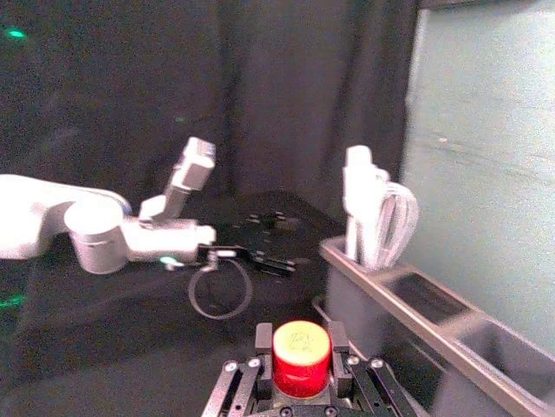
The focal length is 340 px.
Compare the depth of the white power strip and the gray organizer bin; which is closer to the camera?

Pretty sure it's the gray organizer bin.

